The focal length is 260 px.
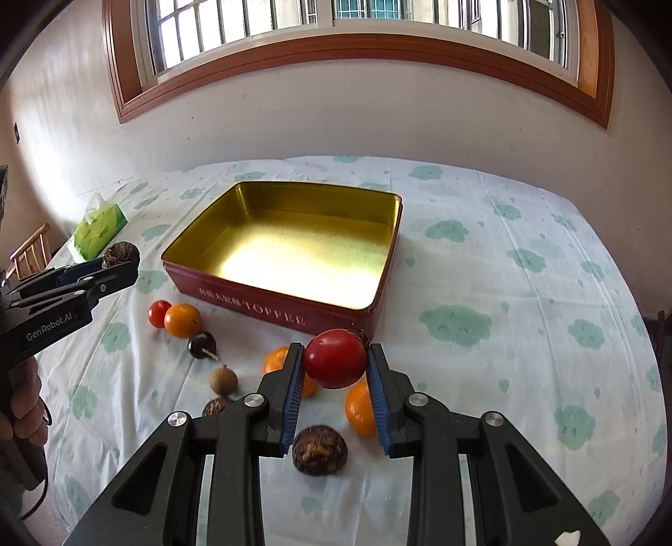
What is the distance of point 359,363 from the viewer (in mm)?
108

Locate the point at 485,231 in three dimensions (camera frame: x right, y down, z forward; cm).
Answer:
(21.0, -7.6, 31.5)

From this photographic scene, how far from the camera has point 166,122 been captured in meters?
0.576

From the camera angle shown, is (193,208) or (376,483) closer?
(376,483)

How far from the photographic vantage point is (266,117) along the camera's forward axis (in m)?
0.551

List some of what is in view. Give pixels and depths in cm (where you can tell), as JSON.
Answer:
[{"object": "chair", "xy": [30, 251]}, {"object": "dark round fruit", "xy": [203, 345], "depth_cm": 20.1}, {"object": "red tomato", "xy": [334, 357], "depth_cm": 10.6}]

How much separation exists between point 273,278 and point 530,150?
674mm

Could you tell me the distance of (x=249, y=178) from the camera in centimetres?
46.4

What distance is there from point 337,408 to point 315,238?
0.665 ft

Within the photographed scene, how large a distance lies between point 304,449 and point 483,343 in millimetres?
176

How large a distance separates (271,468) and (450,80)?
2.315 feet

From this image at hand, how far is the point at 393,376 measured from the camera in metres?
0.090

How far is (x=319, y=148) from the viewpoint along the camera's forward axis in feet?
1.961

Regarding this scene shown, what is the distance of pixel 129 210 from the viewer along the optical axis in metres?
0.455

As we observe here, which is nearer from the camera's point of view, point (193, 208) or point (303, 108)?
point (193, 208)

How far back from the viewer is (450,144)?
0.513 metres

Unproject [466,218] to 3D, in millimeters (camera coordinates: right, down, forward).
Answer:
(191, -97, 336)

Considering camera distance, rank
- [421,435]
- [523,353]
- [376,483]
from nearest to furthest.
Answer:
[421,435], [376,483], [523,353]
